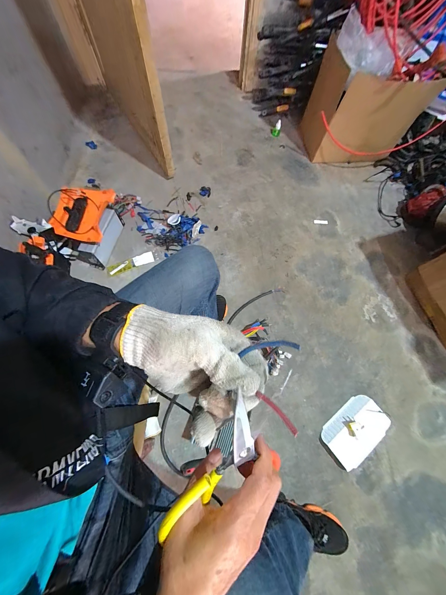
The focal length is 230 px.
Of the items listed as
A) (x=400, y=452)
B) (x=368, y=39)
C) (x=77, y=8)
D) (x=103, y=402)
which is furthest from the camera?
(x=77, y=8)

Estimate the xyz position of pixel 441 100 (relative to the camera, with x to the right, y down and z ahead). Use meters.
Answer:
(1.022, -0.916, 1.053)

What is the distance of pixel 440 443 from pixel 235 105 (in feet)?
6.58

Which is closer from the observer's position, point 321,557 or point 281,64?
point 321,557

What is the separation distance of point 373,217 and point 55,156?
1.64m

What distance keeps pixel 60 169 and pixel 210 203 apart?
755 millimetres

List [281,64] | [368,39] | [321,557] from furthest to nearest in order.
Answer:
[281,64] → [368,39] → [321,557]

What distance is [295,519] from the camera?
23.89 inches

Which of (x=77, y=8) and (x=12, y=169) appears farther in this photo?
(x=77, y=8)

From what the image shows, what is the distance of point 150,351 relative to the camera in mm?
216

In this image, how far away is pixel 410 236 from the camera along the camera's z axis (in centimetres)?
111.4

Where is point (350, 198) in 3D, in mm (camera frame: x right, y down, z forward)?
(678, -525, 1196)

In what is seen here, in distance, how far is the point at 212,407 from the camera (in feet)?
0.66

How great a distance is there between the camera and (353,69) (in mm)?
980

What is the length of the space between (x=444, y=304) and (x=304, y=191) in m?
0.81

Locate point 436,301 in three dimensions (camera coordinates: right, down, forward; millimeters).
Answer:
(821, 17, 851)

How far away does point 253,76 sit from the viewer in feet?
4.90

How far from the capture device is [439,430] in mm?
803

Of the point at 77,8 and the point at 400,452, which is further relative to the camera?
the point at 77,8

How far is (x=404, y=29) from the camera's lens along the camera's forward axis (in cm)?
106.0

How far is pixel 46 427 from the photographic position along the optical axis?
189 millimetres

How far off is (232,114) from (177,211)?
0.85 meters

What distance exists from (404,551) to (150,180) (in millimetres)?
1738
